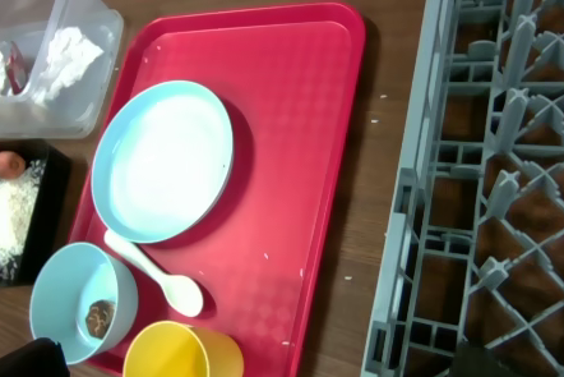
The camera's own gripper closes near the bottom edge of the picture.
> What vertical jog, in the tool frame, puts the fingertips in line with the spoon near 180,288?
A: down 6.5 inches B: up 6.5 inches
A
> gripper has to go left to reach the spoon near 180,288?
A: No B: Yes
B
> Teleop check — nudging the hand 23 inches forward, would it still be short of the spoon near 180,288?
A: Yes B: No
B
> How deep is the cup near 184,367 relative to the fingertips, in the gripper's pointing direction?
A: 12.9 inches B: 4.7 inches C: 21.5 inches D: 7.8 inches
D
